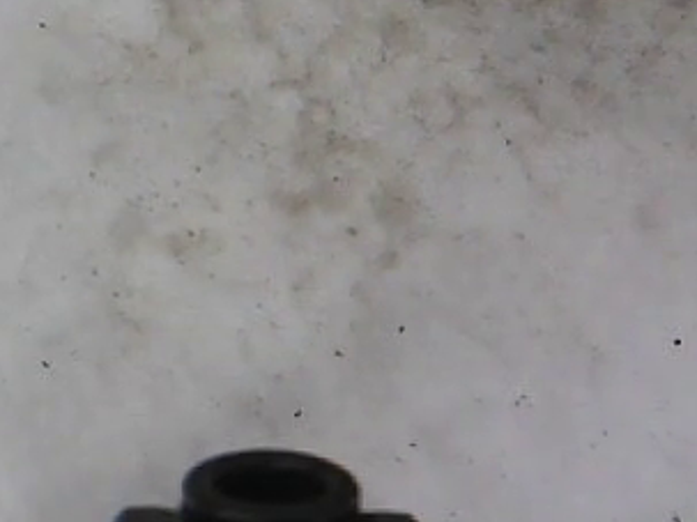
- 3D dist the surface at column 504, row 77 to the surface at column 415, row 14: 1.2 in
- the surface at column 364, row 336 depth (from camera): 11.4 in
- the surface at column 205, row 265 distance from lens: 11.3 in
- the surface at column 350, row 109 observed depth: 12.1 in
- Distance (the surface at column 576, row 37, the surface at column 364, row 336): 4.3 in
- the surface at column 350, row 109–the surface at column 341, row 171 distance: 0.7 in
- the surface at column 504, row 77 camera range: 12.7 in
